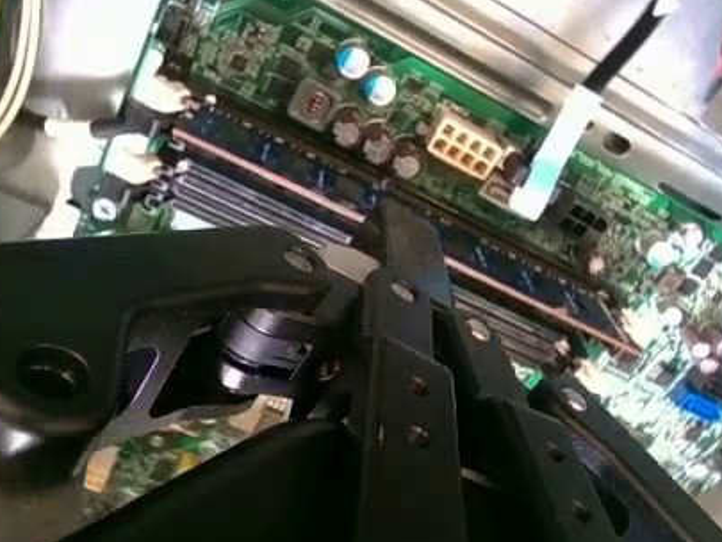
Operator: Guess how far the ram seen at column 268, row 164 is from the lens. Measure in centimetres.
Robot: About 17.0 centimetres
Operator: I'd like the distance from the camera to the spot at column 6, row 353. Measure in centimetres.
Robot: About 6.8 centimetres
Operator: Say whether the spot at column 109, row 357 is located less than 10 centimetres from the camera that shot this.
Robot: Yes
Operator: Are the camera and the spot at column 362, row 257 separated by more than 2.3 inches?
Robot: Yes
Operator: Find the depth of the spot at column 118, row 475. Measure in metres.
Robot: About 0.252 metres
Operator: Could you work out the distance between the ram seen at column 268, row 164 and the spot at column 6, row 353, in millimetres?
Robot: About 108 millimetres
